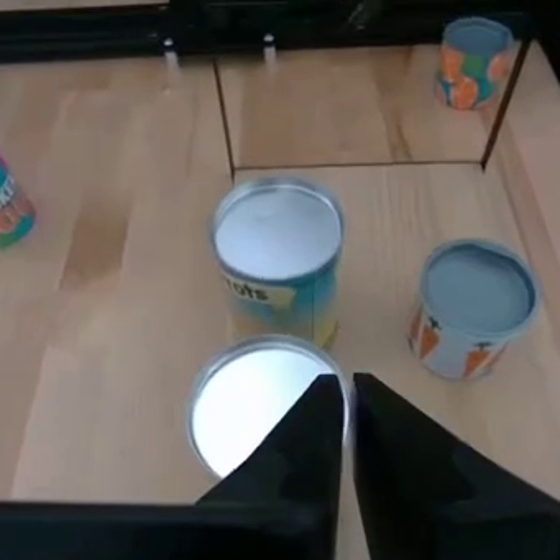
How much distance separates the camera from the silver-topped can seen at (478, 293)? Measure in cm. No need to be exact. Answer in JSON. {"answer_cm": 30}
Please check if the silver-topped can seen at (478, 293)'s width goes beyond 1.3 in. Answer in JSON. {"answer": true}
